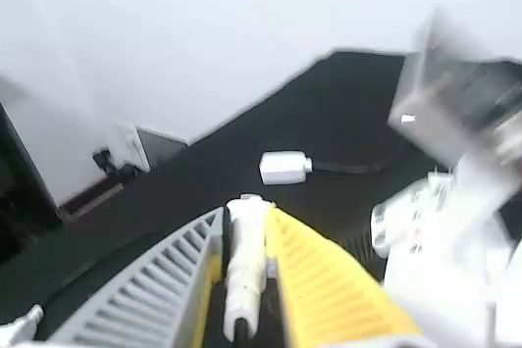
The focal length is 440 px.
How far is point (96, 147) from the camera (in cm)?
177.7
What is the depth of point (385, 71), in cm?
65.2
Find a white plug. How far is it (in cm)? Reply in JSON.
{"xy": [283, 168], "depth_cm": 48.0}
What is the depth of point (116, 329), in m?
0.08
